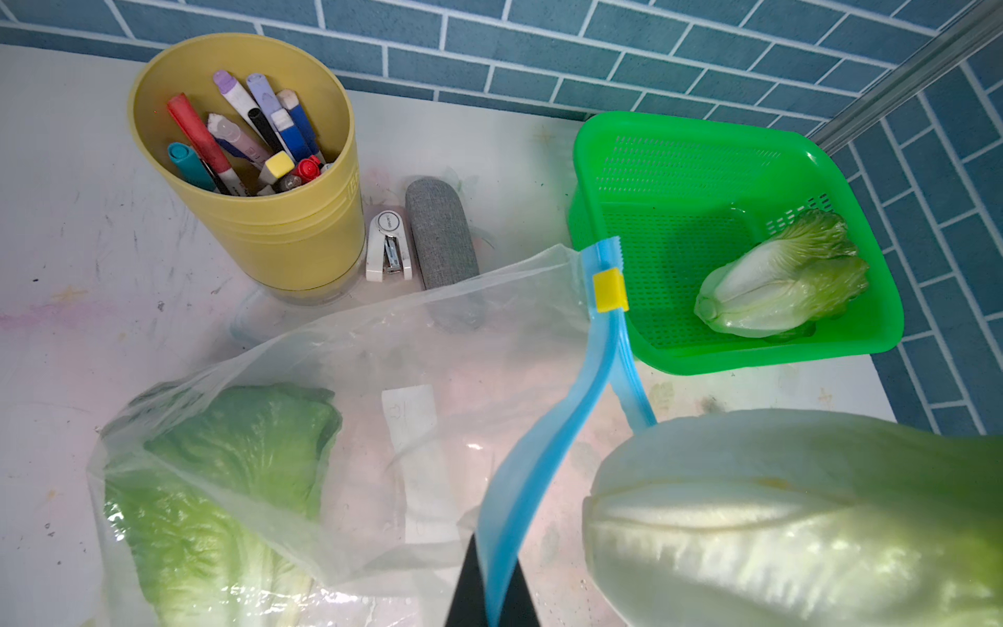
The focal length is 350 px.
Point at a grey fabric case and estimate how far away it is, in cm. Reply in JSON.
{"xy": [439, 233], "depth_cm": 35.3}
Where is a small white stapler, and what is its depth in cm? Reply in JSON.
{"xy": [387, 247], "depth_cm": 34.5}
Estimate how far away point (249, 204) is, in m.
0.193
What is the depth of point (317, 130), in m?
0.272
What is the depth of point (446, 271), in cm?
34.4
